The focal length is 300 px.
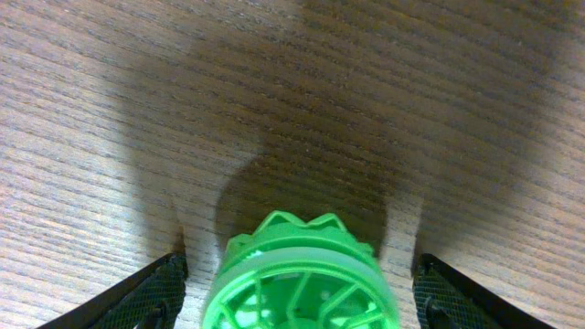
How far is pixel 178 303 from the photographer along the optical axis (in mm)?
93

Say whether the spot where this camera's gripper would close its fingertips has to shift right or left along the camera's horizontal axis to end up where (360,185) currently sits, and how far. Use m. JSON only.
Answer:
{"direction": "right", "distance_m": 0.021}

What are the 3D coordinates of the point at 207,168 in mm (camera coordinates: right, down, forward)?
(-25, 1, 86)

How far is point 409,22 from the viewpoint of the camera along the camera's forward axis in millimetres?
73

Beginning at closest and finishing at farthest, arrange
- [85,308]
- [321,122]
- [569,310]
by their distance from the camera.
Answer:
[85,308] < [321,122] < [569,310]

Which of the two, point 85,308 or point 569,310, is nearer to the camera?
point 85,308

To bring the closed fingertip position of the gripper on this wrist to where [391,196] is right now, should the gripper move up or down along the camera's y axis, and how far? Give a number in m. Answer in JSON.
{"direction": "up", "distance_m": 0.024}

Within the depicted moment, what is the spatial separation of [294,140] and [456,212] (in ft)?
0.185

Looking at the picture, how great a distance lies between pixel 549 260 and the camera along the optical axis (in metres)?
0.100

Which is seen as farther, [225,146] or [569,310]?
[569,310]

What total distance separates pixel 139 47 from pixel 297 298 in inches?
2.87

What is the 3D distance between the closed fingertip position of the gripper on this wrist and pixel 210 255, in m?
0.027

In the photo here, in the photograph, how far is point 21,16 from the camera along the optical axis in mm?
71

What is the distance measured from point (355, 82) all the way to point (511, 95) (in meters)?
0.043

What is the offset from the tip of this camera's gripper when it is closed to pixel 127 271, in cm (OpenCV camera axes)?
(-5.5, 0.2, 0.4)

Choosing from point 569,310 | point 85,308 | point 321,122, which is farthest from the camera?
point 569,310

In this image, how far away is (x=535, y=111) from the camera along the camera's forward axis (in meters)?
0.081

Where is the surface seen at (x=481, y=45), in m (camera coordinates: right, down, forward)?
(0.048, -0.031, 0.075)

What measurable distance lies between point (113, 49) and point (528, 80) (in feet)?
0.355

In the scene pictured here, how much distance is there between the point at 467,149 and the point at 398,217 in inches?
1.12

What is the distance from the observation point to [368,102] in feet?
0.262

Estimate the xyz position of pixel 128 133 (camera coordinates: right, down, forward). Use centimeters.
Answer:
(-4.6, -0.9, 8.2)

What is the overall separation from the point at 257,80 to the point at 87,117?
0.156 feet

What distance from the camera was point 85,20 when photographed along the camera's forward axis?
0.234 ft

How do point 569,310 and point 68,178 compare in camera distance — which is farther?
point 569,310

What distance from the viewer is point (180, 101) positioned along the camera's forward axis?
0.259 feet

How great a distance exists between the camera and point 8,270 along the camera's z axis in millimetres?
98
